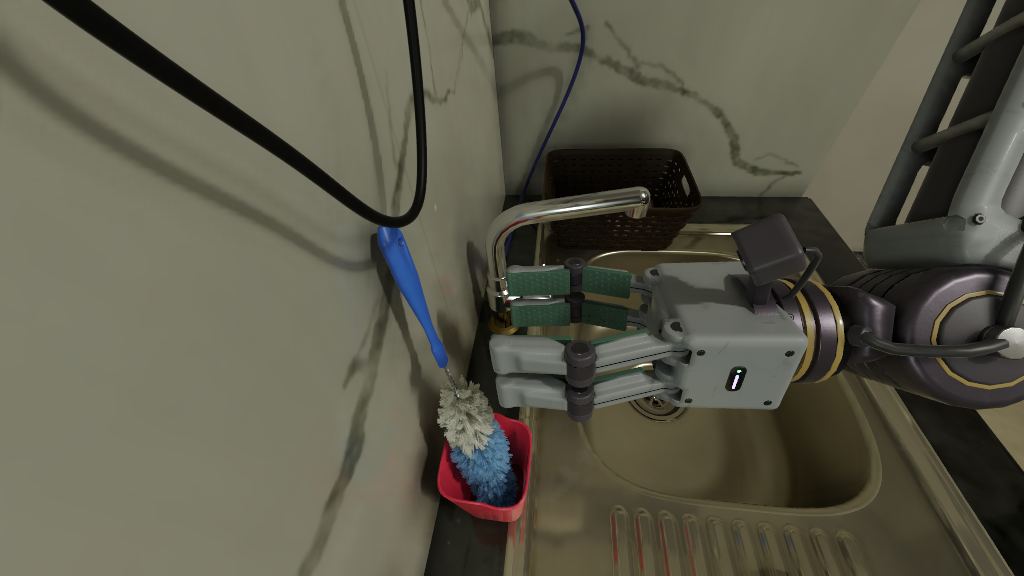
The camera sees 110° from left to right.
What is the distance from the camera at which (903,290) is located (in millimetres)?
192

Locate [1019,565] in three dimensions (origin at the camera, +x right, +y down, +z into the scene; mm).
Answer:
(473, 258, 338)

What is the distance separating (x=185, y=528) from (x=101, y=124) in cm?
12.6

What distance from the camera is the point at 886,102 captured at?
1218 mm

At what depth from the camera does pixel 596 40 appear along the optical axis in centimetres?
58.1

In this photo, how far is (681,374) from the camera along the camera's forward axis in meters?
0.200

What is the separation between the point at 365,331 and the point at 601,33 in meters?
0.598

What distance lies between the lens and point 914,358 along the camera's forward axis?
0.182 metres

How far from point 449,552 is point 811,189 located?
1813 mm

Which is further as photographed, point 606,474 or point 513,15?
point 513,15

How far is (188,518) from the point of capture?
0.122 meters

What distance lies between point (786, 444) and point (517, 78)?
74.0 cm

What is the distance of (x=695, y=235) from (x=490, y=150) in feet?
1.353

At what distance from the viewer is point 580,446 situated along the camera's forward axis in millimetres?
440

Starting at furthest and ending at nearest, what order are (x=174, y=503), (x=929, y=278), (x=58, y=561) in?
(x=929, y=278) → (x=174, y=503) → (x=58, y=561)

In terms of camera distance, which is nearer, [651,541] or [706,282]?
[706,282]

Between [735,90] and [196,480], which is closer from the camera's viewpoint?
[196,480]

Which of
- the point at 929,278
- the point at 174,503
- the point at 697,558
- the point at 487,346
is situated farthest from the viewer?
the point at 487,346

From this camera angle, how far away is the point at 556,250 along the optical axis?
68.2cm

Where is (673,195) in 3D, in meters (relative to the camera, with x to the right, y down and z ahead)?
(0.303, -0.173, 0.680)

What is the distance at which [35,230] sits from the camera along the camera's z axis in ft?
0.274

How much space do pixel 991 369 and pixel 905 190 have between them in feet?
0.397

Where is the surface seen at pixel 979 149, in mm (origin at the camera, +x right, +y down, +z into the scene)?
(238, -70, 184)
